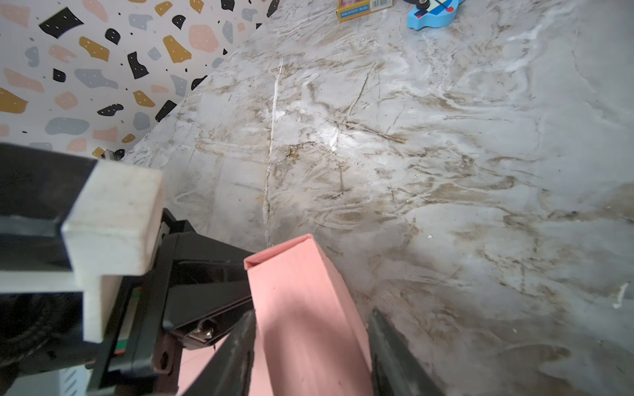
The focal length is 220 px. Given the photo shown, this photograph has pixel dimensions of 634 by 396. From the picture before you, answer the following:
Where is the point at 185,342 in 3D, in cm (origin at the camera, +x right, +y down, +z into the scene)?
(-7.5, 8.2, 13.3)

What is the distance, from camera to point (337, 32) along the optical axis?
14.73 inches

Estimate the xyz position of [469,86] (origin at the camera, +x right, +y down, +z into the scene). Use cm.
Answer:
(17.2, -11.1, 24.3)

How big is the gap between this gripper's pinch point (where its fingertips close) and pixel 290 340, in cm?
1.2

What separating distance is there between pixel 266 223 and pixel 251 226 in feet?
0.069

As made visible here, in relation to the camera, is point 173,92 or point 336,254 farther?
point 173,92

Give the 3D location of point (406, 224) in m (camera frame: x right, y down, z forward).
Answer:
(0.087, 0.025, 0.204)

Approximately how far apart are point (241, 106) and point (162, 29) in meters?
0.262

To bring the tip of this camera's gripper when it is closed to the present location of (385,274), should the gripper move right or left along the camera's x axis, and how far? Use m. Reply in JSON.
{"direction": "right", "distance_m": 0.065}

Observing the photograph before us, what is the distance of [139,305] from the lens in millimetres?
119

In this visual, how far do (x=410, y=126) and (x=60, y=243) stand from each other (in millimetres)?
272

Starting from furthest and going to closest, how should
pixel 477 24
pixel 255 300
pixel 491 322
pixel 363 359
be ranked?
pixel 477 24 > pixel 491 322 > pixel 255 300 > pixel 363 359

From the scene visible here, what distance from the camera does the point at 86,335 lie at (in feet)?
0.360

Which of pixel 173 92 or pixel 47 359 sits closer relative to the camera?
pixel 47 359

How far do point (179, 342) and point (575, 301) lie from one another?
0.252 m

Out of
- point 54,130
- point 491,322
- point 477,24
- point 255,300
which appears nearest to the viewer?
point 255,300

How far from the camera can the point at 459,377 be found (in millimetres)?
150

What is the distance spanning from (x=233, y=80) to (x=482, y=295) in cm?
47.2

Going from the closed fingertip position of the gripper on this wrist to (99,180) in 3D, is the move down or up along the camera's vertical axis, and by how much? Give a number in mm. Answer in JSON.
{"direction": "up", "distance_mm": 55}

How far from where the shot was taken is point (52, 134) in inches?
16.90

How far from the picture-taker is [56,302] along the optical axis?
0.120m

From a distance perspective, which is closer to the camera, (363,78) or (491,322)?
(491,322)

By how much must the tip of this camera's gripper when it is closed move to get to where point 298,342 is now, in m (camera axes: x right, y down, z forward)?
(-0.004, 0.008, 0.001)

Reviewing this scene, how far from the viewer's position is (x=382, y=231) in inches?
8.24

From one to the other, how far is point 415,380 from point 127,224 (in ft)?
0.311

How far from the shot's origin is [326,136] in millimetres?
285

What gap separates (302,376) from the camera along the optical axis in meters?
0.089
